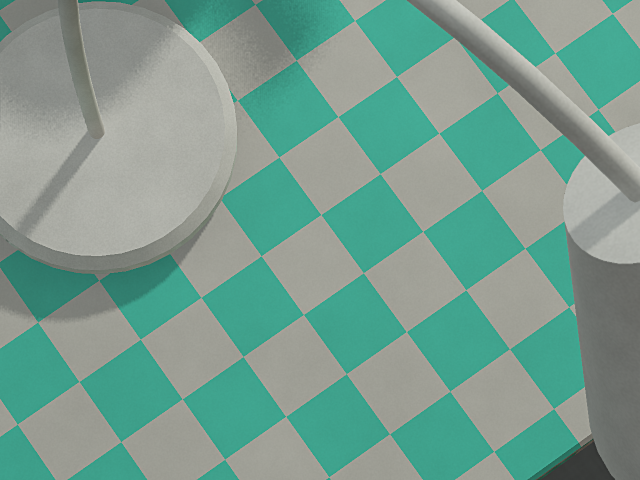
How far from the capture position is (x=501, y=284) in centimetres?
100.3

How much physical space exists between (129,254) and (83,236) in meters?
0.021

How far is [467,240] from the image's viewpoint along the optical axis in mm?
1008

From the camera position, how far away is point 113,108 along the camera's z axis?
1.002 m

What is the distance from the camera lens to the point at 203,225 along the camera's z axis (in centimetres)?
100.3

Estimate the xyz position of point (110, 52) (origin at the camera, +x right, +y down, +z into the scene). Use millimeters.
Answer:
(-90, -81, 1007)

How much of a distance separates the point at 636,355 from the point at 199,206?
17.47 inches

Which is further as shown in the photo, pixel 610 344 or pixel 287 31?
pixel 287 31

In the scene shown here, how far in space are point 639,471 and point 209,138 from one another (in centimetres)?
42.6

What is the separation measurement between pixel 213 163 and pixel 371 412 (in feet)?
0.410

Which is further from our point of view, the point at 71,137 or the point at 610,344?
the point at 71,137

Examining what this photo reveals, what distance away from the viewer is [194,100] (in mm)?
1003

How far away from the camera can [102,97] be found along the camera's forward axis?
100.3cm

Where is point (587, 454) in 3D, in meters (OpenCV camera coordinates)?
(0.193, 0.155, 1.690)

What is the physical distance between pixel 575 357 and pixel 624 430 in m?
0.399

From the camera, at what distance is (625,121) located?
101.9 centimetres

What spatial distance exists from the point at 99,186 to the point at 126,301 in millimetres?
51

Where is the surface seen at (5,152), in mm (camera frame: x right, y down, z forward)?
(-134, -37, 997)

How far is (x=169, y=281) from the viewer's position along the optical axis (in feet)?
3.292

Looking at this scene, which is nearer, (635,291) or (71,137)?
(635,291)

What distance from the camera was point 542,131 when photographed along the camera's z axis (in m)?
1.018
